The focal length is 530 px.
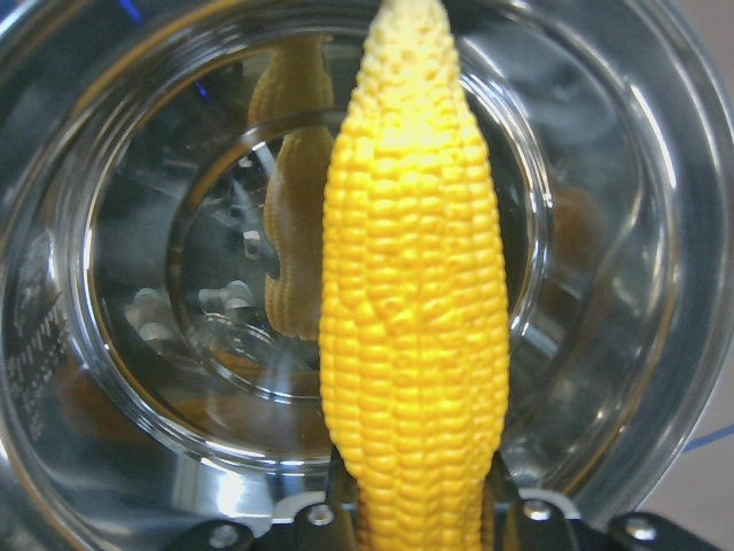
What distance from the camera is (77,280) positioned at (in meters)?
0.19

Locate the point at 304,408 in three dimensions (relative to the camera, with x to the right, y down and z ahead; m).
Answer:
(-0.031, 0.062, 0.247)

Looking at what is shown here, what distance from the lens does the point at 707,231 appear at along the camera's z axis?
0.560ft

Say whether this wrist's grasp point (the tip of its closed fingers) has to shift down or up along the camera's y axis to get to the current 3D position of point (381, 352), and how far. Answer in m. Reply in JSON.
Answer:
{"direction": "up", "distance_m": 0.041}

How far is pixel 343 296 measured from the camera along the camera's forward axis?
0.12 m

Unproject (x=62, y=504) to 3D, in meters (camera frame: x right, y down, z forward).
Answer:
(-0.089, 0.066, 0.151)

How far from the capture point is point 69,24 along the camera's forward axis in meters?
0.10

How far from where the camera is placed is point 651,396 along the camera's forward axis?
7.70 inches

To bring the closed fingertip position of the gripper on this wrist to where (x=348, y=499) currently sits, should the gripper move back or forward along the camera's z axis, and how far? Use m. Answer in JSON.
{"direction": "back", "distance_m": 0.036}

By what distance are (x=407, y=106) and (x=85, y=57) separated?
0.229ft

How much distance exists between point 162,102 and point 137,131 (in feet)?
0.04

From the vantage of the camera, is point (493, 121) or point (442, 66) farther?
point (493, 121)

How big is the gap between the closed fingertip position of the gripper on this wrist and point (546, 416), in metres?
0.09

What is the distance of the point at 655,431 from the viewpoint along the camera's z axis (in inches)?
7.75

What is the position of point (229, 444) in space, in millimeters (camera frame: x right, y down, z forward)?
(-63, 76, 235)

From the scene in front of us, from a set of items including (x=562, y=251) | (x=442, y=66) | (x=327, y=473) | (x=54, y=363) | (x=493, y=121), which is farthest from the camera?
(x=562, y=251)

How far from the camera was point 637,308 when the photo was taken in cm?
19.6

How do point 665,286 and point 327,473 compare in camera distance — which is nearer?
point 327,473

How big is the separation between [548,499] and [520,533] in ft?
0.04

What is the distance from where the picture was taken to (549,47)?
0.501 ft

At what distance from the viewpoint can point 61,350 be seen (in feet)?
0.58

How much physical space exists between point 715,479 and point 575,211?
36.8 centimetres

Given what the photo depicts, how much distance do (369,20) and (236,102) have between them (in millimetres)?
55

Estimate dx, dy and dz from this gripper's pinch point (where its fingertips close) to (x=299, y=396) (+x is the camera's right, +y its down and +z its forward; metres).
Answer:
(-0.045, -0.002, 0.086)

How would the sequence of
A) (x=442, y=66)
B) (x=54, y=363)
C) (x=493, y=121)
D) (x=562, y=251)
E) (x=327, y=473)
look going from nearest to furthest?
(x=442, y=66), (x=327, y=473), (x=54, y=363), (x=493, y=121), (x=562, y=251)

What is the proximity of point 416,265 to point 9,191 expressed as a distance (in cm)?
9.1

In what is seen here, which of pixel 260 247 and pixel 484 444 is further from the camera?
pixel 260 247
